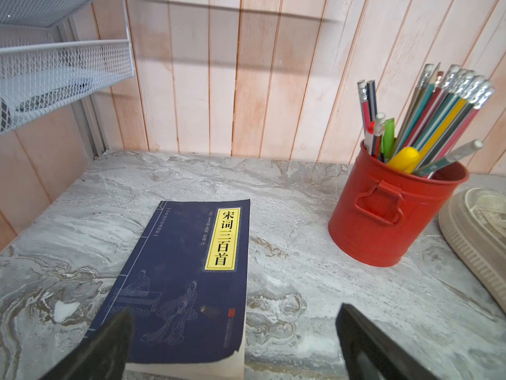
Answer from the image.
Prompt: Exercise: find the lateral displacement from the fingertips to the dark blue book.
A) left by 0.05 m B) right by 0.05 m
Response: A

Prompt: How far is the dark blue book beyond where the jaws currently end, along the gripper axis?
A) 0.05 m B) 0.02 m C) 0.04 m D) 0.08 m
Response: D

